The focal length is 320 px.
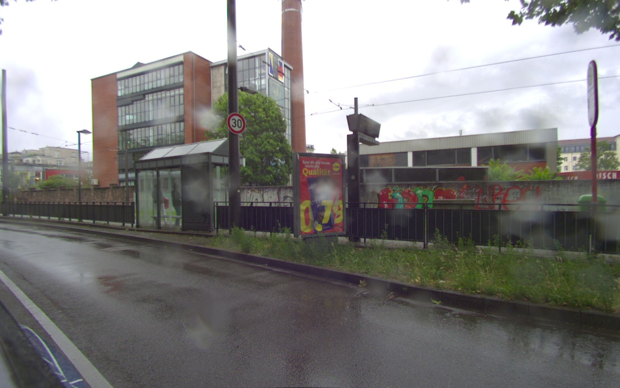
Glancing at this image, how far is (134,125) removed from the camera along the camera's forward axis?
1668 inches

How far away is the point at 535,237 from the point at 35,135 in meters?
30.7

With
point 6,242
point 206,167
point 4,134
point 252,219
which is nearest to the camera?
point 252,219

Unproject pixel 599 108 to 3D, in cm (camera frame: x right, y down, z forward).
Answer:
(518, -144, 567)

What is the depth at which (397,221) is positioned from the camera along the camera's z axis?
7.44 meters

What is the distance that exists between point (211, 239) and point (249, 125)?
11.5 feet

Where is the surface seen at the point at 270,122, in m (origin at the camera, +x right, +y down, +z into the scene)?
(-1.00, -1.97, 9.26)

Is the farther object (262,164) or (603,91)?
(262,164)

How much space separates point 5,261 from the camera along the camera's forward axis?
7772 millimetres

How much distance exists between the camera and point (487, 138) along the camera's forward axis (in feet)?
68.2

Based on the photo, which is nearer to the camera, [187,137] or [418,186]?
[418,186]

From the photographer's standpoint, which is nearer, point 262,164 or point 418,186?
point 418,186

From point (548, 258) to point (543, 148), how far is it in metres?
20.6

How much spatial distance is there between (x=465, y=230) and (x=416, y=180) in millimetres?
10495

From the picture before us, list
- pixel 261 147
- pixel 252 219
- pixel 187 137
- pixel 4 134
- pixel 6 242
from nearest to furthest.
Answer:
1. pixel 252 219
2. pixel 6 242
3. pixel 4 134
4. pixel 261 147
5. pixel 187 137

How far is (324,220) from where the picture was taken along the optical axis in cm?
741

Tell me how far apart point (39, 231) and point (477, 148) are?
25.1 m

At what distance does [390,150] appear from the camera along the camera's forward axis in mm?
23511

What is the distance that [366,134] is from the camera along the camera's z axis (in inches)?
343

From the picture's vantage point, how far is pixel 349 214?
794 centimetres

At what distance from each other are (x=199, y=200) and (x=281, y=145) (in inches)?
903

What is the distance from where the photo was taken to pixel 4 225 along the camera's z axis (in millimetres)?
19825

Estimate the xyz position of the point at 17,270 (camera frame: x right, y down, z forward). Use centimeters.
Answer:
(-600, 158, 673)
